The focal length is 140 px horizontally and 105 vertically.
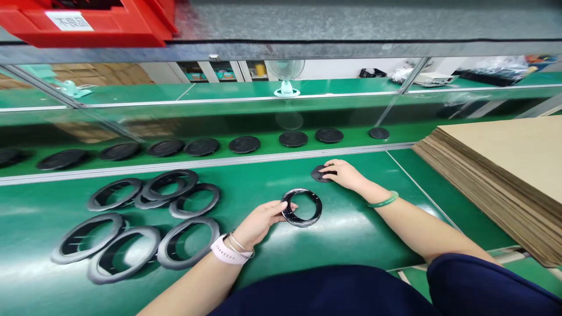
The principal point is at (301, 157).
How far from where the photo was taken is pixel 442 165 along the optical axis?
456mm

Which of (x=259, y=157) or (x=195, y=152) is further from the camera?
(x=195, y=152)

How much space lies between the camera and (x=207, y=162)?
41.5 centimetres

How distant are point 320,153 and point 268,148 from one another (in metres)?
0.201

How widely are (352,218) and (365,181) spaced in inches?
5.14

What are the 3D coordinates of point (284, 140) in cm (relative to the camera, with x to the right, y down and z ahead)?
(-6.7, -9.1, 54.7)

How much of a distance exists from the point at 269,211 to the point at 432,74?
1.572 metres

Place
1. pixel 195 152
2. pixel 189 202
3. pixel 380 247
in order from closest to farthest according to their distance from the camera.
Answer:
pixel 380 247, pixel 189 202, pixel 195 152

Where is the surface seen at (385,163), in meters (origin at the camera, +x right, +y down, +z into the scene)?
(0.302, 0.026, 0.490)

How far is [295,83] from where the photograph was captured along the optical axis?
6.165ft

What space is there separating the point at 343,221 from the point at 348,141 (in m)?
0.397

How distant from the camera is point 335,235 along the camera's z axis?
329 millimetres

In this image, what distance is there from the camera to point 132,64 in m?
1.216

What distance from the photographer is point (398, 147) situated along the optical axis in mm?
566

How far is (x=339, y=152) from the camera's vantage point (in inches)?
20.85

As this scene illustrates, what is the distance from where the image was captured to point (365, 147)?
56.4 centimetres

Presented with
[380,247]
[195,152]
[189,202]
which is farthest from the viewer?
[195,152]

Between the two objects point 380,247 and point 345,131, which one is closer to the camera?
point 380,247

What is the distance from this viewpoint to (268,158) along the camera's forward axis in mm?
462

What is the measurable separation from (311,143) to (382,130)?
338 mm

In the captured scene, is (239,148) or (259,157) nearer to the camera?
(259,157)

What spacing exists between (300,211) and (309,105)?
3.272ft

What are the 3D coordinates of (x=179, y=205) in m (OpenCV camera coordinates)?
(-0.341, 0.178, 0.384)
